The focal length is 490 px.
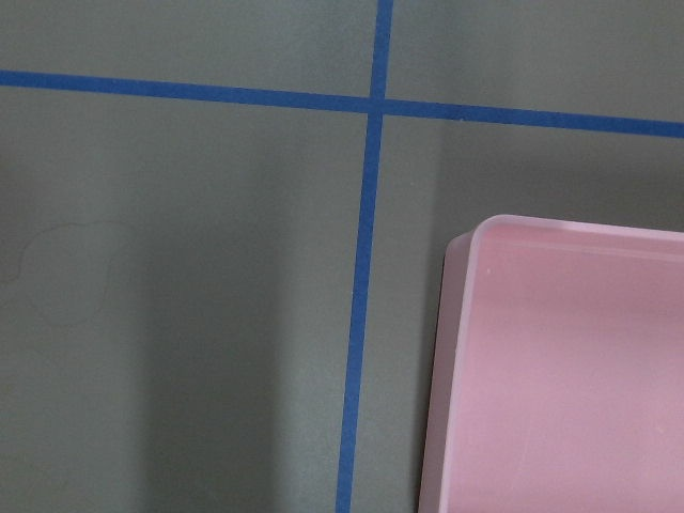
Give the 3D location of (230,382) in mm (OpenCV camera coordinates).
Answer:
(-75, 85, 329)

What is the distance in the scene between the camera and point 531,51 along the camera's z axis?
319 millimetres

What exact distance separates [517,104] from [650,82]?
0.285 feet

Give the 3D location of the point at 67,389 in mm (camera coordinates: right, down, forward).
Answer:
(-185, 90, 331)

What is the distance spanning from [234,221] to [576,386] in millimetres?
249

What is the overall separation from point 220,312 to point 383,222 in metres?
0.12

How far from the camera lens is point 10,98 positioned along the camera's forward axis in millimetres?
324

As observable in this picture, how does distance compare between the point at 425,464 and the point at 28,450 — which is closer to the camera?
the point at 425,464

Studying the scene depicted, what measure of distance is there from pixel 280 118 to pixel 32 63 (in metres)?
0.17

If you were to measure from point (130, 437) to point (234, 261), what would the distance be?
138 millimetres

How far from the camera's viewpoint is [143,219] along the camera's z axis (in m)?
0.33

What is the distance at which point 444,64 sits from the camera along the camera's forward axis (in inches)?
12.60

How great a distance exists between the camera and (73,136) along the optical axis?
32.4cm

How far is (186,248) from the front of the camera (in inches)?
12.85

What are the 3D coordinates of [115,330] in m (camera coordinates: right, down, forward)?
(-0.151, 0.051, 0.329)

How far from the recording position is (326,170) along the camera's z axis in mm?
323

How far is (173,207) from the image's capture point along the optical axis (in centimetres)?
32.5

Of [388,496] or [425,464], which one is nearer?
[425,464]

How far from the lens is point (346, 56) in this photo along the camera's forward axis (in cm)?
32.0

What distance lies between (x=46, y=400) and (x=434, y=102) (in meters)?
0.33
